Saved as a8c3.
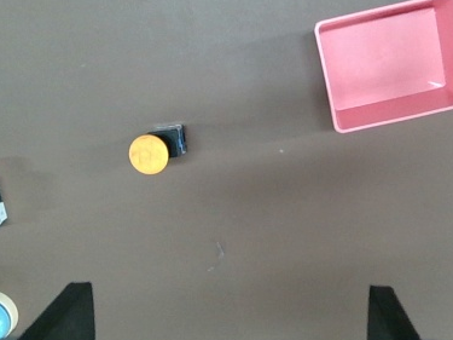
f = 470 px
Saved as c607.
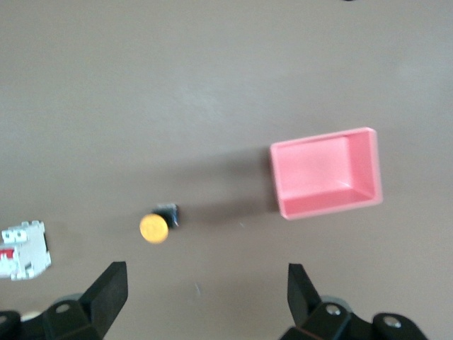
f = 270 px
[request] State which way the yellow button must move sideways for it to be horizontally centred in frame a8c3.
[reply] right
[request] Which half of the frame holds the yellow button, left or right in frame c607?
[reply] left
